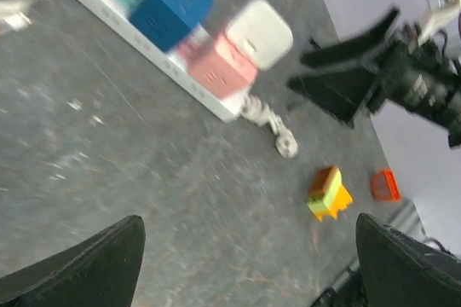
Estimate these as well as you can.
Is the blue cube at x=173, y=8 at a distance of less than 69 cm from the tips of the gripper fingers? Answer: Yes
